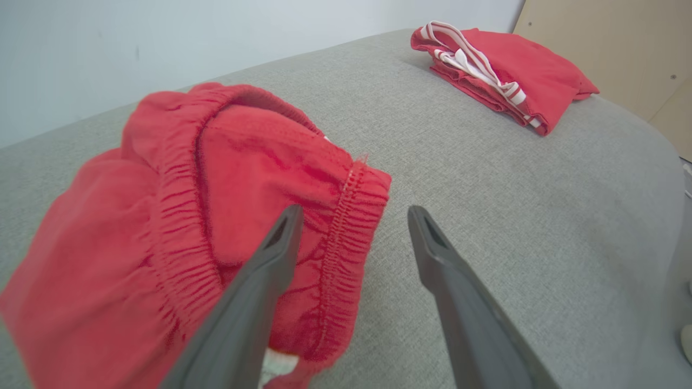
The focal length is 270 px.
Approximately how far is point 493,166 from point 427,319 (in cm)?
15.5

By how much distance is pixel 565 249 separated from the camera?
0.189 meters

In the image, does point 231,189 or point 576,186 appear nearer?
point 231,189

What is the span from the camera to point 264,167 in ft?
0.359

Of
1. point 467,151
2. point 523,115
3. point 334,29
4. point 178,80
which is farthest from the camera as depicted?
point 334,29

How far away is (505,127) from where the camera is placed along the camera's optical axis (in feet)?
0.881

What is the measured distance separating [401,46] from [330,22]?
0.256 meters

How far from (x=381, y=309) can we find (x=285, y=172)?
9.2 centimetres

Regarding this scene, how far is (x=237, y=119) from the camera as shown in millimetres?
113

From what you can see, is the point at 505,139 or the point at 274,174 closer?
the point at 274,174

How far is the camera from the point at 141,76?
41.8 centimetres

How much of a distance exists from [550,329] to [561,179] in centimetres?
14.7

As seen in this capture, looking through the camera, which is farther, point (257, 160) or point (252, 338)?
point (257, 160)

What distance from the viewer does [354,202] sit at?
10.5 centimetres

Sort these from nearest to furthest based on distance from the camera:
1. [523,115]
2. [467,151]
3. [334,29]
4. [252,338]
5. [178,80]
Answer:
1. [252,338]
2. [467,151]
3. [523,115]
4. [178,80]
5. [334,29]

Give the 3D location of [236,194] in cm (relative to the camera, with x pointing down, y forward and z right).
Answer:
(-0.5, 10.7, -4.5)

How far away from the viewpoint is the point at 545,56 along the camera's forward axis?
13.42 inches

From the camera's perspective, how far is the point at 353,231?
108 millimetres

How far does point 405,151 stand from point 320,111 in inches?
3.79

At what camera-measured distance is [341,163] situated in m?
0.111

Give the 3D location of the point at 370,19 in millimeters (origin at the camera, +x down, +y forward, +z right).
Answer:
(-461, 634, 58)

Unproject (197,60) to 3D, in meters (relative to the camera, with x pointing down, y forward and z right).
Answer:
(-0.262, 0.457, -0.270)

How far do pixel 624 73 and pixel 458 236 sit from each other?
117.9 centimetres
